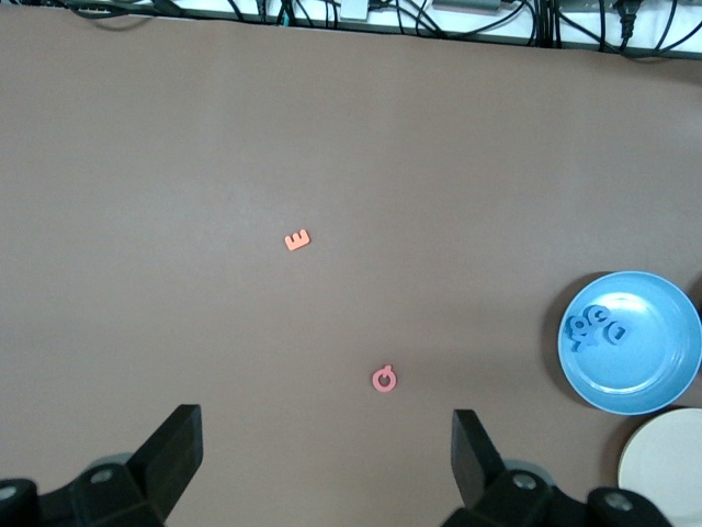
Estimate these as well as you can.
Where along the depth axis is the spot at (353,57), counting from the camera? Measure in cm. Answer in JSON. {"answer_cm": 61}
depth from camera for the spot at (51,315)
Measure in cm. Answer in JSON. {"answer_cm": 62}
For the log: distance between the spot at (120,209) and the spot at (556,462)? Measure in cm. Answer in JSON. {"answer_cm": 73}
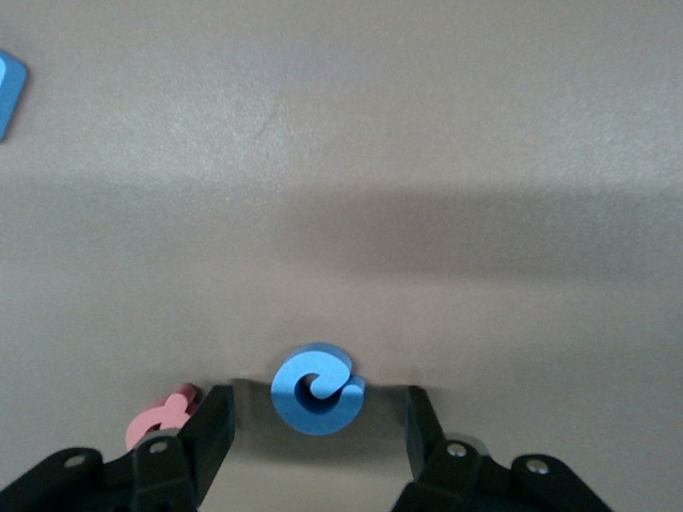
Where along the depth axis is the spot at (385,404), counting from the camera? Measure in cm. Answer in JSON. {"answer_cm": 15}
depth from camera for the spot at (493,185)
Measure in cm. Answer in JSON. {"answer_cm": 14}
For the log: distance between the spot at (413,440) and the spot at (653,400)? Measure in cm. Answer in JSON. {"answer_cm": 9}
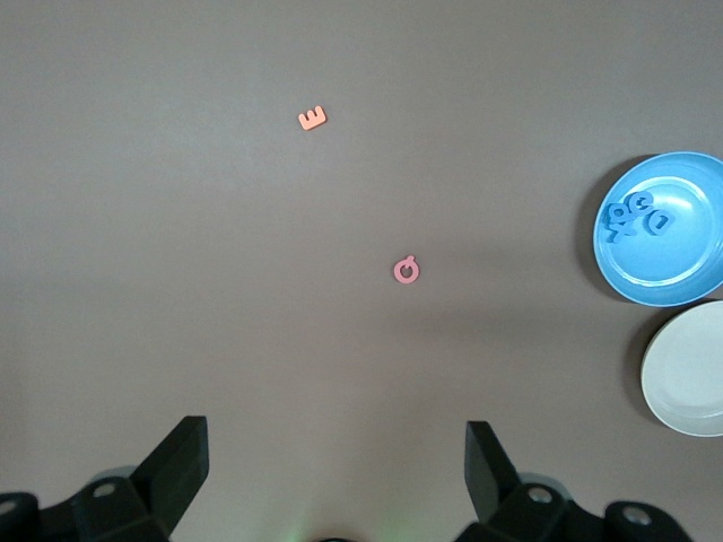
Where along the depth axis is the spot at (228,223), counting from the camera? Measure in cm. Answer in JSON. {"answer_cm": 60}
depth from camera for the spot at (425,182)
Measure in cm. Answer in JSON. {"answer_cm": 58}
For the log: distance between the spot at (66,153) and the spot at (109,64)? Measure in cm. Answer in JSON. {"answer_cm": 13}
